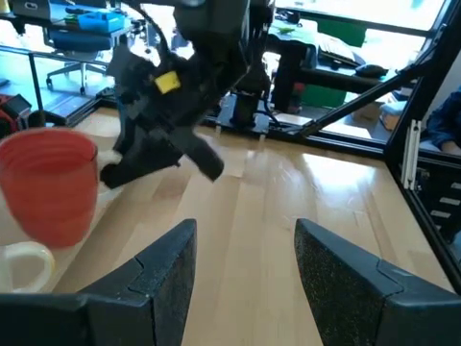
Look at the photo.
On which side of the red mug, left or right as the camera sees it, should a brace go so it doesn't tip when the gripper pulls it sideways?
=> Right.
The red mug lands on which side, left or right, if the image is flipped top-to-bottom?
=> Left.
